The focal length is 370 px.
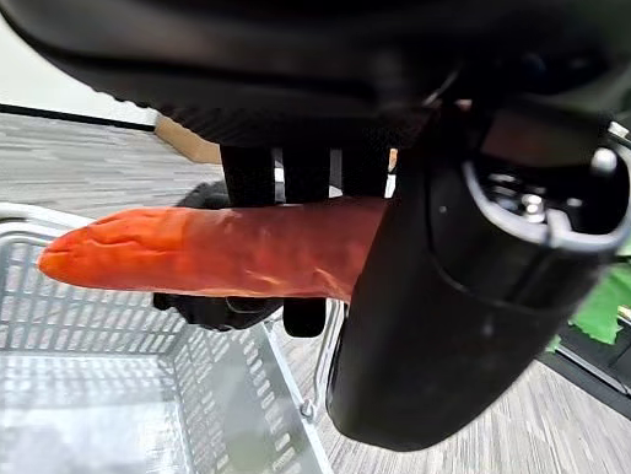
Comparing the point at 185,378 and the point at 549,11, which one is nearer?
the point at 549,11

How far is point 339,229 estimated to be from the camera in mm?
92

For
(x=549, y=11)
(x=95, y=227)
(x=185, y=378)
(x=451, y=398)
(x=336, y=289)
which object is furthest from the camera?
(x=185, y=378)

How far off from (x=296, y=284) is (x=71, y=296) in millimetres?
439

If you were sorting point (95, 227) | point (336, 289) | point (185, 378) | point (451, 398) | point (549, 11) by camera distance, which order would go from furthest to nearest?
point (185, 378) > point (95, 227) > point (336, 289) > point (451, 398) > point (549, 11)

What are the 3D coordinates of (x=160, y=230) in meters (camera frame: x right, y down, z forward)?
(-0.047, -0.002, 0.117)

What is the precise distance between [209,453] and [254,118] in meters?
0.48

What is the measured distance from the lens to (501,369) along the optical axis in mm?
61

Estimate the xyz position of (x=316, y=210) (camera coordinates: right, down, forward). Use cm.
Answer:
(0.1, -0.7, 9.9)

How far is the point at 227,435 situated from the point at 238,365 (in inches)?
3.01

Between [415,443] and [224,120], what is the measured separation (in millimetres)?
81

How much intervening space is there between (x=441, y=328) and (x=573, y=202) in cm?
2.8

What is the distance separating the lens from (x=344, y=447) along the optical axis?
1.02 meters

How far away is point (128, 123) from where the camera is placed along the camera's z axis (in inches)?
96.77

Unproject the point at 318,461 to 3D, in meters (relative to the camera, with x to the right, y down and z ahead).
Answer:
(0.004, 0.200, 0.330)

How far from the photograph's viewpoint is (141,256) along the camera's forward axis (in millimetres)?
116

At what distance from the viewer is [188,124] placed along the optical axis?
0.08 m

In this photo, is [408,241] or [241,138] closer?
[408,241]

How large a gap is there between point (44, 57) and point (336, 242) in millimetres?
63

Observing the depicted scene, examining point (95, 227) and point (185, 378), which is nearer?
point (95, 227)

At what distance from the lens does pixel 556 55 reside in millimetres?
45

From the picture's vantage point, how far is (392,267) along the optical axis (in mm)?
62

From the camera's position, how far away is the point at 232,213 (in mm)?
112
